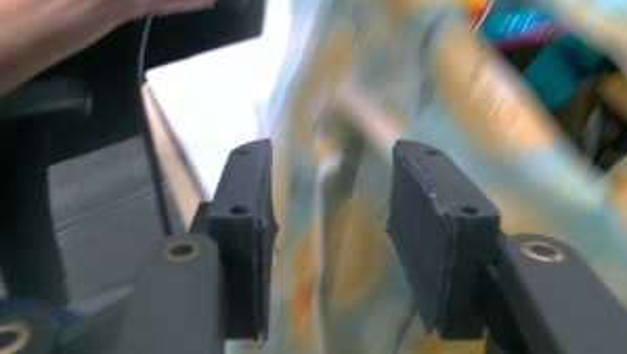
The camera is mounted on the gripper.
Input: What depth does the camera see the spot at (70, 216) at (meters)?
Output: 1.492 m
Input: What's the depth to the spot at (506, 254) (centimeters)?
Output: 7.4 cm
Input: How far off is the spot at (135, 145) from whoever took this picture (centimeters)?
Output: 178.1 cm
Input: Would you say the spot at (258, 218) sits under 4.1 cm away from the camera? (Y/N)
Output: N
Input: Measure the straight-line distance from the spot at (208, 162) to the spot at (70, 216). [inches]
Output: 51.4 in
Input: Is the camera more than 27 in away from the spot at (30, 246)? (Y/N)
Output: N
